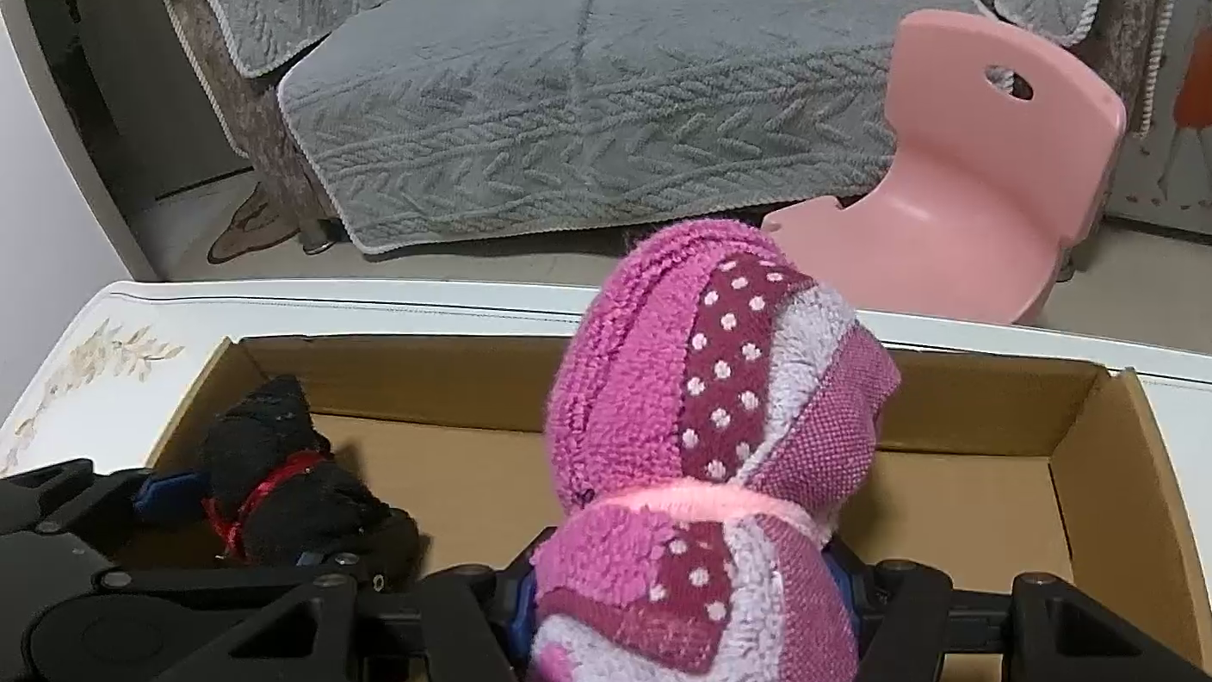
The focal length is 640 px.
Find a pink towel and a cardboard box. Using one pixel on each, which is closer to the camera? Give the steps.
Pink towel: at (720, 393), depth ≈ 10.1 cm
Cardboard box: at (1006, 464), depth ≈ 19.5 cm
Compare the depths: 10.1 < 19.5
Answer: pink towel
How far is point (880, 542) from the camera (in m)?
0.183
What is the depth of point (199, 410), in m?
0.187
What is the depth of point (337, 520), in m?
0.157
